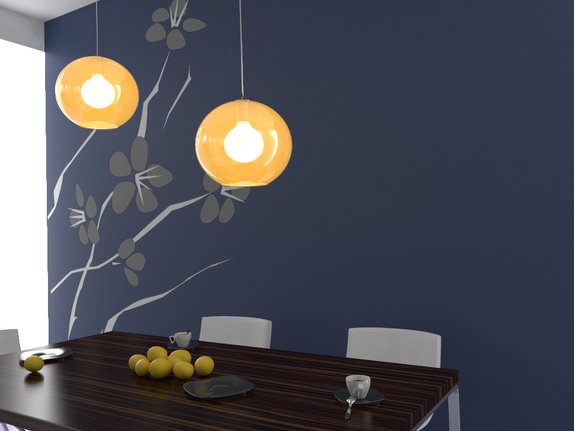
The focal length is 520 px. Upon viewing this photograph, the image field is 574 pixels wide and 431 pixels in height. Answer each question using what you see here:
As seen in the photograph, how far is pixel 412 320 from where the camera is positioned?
313 centimetres

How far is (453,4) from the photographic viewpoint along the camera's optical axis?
302 centimetres

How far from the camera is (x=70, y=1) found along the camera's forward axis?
4.73m

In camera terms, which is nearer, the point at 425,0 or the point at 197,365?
the point at 197,365

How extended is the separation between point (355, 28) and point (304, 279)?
169 centimetres

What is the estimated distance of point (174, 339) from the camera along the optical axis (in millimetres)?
2594

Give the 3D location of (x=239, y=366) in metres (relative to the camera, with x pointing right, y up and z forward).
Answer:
(-0.20, -0.64, 2.20)

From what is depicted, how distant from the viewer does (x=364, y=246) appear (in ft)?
10.9

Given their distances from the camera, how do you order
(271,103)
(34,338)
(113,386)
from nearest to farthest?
(113,386)
(271,103)
(34,338)

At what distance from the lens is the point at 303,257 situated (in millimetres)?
3546

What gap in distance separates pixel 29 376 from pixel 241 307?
182cm

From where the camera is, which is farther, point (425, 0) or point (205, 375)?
point (425, 0)

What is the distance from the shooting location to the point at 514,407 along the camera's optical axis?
2828 millimetres

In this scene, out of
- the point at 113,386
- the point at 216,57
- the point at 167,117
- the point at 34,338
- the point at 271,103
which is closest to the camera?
the point at 113,386

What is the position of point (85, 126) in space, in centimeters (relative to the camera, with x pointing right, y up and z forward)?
(-94, 42, 242)

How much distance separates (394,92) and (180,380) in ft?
7.00

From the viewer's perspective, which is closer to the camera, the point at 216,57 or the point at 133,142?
the point at 216,57

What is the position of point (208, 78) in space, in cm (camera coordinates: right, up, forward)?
(-61, 106, 402)

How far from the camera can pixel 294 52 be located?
3.60 meters

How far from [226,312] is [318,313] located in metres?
0.79

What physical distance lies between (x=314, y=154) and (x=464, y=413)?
1831 millimetres

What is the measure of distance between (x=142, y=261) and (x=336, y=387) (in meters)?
2.89

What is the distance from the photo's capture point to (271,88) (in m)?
3.70
